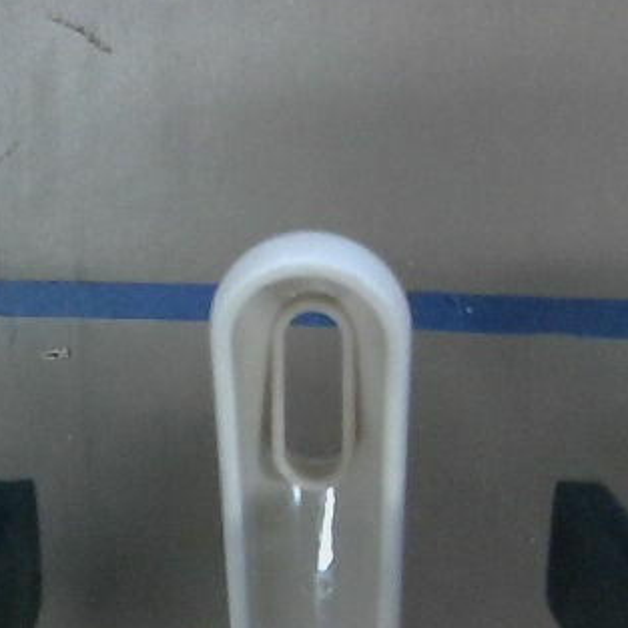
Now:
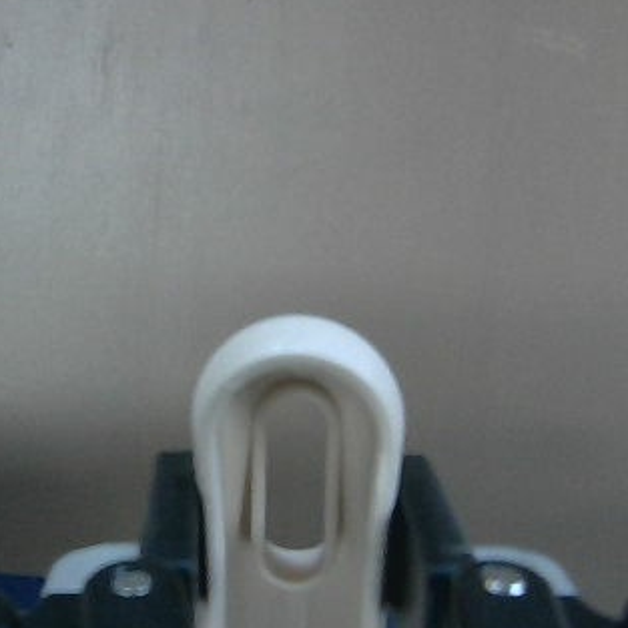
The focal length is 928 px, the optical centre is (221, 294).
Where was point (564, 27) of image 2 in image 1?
out of view
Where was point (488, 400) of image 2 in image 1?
out of view
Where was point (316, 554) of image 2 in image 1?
moved
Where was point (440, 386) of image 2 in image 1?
out of view
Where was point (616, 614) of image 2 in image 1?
out of view
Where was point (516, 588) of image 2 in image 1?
on the gripper
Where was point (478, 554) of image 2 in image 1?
on the gripper
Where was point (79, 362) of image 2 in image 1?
out of view
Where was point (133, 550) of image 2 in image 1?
on the gripper
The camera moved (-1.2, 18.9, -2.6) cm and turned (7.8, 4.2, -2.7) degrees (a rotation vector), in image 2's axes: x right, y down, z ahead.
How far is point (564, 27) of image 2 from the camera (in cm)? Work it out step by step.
Same point in image 1: out of view, so can't triangulate
Depth ≈ 24.6 cm
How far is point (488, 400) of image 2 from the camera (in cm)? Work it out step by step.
Same point in image 1: out of view, so can't triangulate
Depth ≈ 24.7 cm
